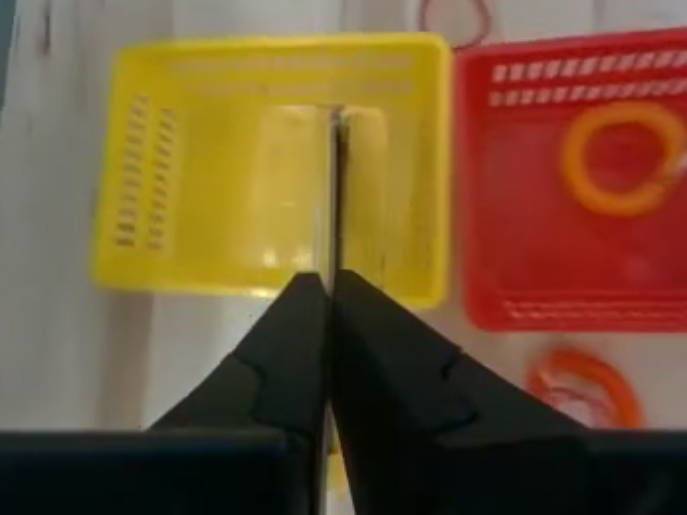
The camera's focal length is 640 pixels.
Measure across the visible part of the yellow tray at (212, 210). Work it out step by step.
True size ≈ 15.1 cm
Opposite edges: (105, 150), (448, 173)
Size in the image = √((448 - 105)² + (173 - 150)²) = 344 px
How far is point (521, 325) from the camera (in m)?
0.238
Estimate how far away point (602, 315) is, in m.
0.237
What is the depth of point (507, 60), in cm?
26.2
